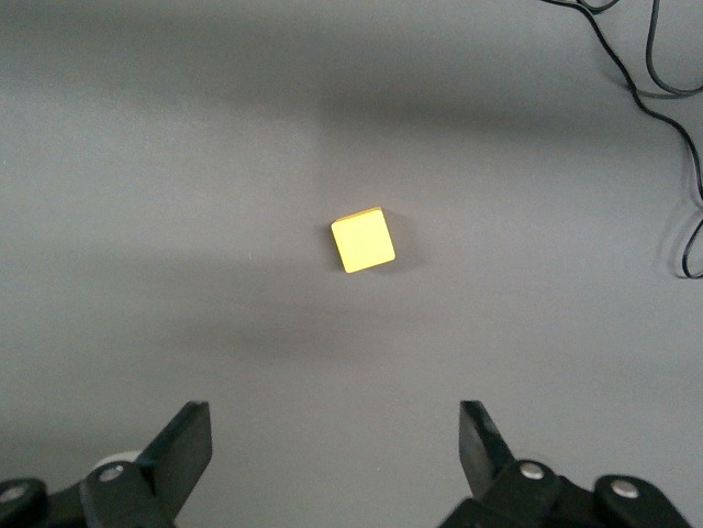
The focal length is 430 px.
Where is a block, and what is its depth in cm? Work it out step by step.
Location: (363, 237)
Edge pixels: (355, 213), (372, 267)
Span in the image = √((372 − 355)² + (267 − 213)²) = 57 px
True span ≈ 5.3 cm
Distance from the camera = focal length × true span ÷ span in the image = 430 × 5.3 ÷ 57 = 40.0 cm
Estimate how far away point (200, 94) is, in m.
0.433
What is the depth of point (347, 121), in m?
0.431
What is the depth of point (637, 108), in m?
0.416
